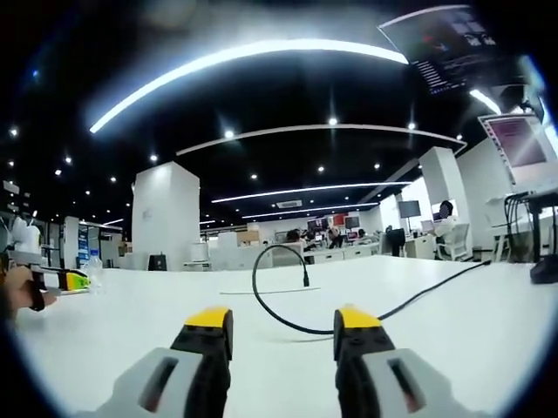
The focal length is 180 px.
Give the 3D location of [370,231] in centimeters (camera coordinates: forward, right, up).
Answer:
(525.7, 276.4, -33.7)

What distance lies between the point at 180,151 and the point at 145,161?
1.091 m

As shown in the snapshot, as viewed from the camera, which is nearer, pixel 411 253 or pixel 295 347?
pixel 295 347

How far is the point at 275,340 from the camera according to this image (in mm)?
208

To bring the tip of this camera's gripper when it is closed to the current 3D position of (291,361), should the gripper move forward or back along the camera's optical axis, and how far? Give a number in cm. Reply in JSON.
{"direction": "forward", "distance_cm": 2.5}

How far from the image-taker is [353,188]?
4.971 metres

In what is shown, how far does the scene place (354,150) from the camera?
3585 millimetres

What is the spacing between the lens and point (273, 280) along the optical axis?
2.176ft

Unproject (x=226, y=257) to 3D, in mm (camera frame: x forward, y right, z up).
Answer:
(1250, -396, -263)

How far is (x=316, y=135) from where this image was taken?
3139 mm

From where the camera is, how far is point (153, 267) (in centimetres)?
214.1

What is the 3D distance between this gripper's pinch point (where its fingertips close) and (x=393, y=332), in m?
0.158

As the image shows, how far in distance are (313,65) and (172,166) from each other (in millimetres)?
2650

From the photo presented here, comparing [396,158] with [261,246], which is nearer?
[261,246]

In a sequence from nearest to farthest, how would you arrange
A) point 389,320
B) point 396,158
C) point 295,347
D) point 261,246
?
1. point 295,347
2. point 389,320
3. point 261,246
4. point 396,158

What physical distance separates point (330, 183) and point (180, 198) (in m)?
4.006

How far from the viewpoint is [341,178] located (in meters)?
4.955

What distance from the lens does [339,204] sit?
5227 millimetres

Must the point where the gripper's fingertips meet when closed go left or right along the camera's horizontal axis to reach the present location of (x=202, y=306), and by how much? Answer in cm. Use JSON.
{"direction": "left", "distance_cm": 19.4}

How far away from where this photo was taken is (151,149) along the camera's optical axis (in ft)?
8.737

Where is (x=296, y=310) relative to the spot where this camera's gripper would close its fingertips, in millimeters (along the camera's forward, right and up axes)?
(198, 16, -119)

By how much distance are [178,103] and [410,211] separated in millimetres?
4538

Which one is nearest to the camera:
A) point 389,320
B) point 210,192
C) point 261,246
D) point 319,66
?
point 389,320

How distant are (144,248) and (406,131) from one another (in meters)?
4.999

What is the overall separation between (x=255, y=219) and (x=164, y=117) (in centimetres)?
369.6

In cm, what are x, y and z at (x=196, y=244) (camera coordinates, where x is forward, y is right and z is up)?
(258.0, -130.1, -36.4)

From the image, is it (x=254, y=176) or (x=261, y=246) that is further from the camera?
(x=254, y=176)
